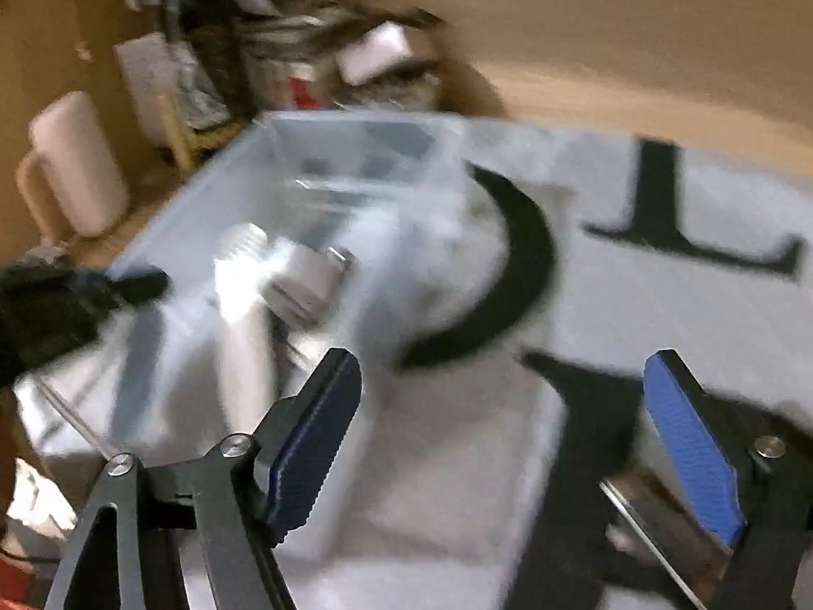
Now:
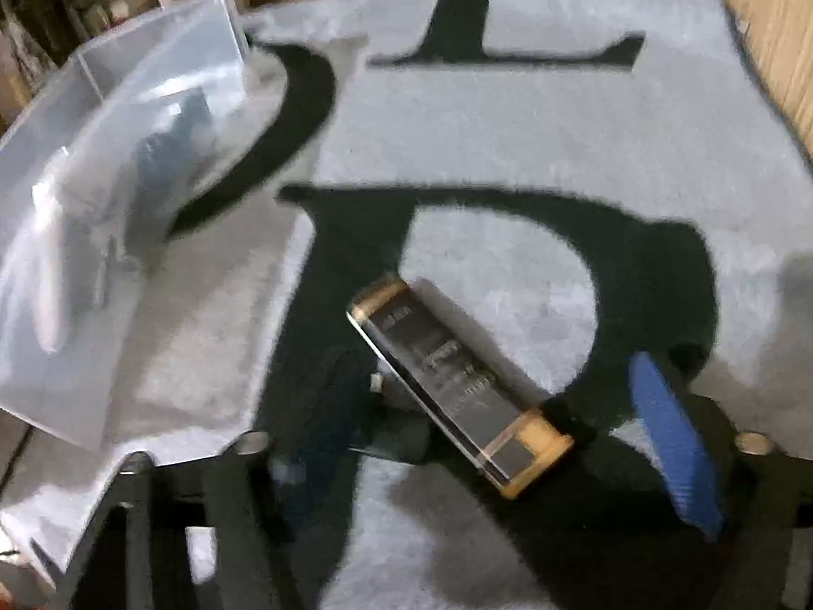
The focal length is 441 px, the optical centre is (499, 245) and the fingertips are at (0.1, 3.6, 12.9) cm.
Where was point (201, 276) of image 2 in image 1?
[445, 422]
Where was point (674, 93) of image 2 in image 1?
out of view
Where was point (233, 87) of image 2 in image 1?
[446, 214]
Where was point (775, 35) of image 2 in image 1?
out of view
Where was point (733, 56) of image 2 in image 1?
out of view
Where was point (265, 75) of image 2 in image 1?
[476, 207]
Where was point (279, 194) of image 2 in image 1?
[522, 358]
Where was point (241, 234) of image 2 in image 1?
[485, 388]
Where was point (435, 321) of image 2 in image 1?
[676, 508]
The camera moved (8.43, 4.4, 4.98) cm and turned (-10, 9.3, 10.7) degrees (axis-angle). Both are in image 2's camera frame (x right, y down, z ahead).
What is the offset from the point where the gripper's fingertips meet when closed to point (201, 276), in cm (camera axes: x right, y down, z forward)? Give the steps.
Match in image 1: (445, 422)
Lens distortion: too large to triangulate
Depth ≈ 16.2 cm
Right of the camera ≈ -13.2 cm
Down from the camera ≈ 1.4 cm
From the fingertips = (right, down, depth) − fingertips = (-13.2, 1.4, 16.2) − (0.1, 3.6, 12.9) = (-13.3, -2.2, 3.3) cm
Between the fingers? no
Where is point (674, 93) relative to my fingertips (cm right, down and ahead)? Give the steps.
Match in image 1: out of view, so can't triangulate
Depth ≈ 22.0 cm
Right of the camera ≈ 9.7 cm
Down from the camera ≈ -8.4 cm
From the fingertips = (right, down, depth) − fingertips = (9.7, -8.4, 22.0) − (0.1, 3.6, 12.9) = (9.6, -12.0, 9.1) cm
Between the fingers? no
